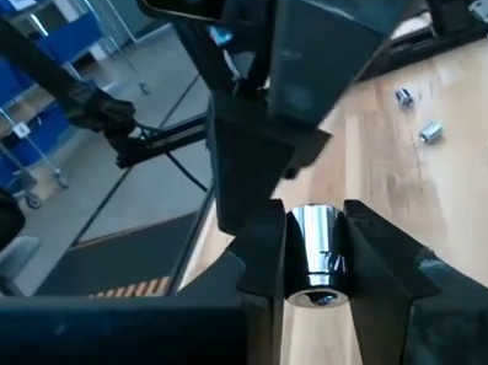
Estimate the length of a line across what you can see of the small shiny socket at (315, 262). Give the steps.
Actual size ~ 2.3 cm
Endpoints: (315, 204), (315, 307)
Apparent size = 307 - 204 = 103 px
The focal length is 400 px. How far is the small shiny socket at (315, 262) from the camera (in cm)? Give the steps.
Distance = focal length * actual size / apparent size = 400 * 2.3 / 103 = 8.9 cm
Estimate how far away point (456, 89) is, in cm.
47.7
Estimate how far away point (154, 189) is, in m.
2.507
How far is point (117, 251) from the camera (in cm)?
207.3
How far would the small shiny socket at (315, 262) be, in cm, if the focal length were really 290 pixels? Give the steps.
Distance = focal length * actual size / apparent size = 290 * 2.3 / 103 = 6.5 cm
